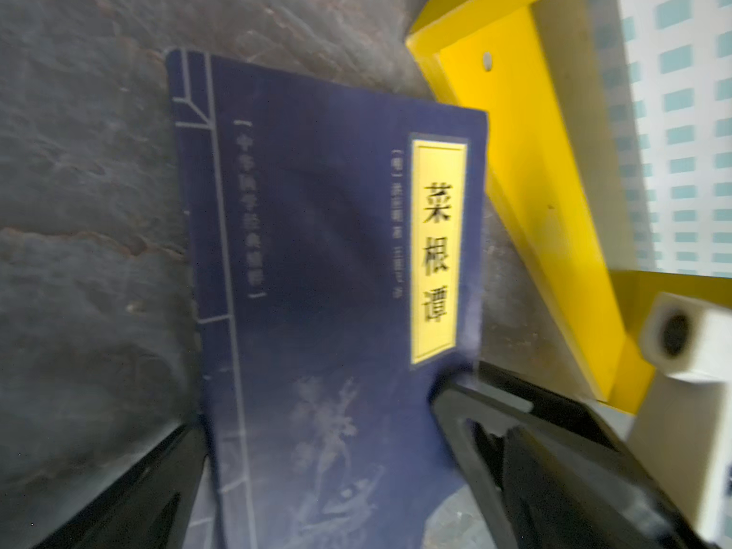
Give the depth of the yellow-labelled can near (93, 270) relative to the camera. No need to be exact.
not found
Can the camera see the navy book right now? Answer yes or no.
yes
Ranking the spot at (386, 153) and the spot at (126, 38) by distance from the camera, which comes out farther?
the spot at (386, 153)
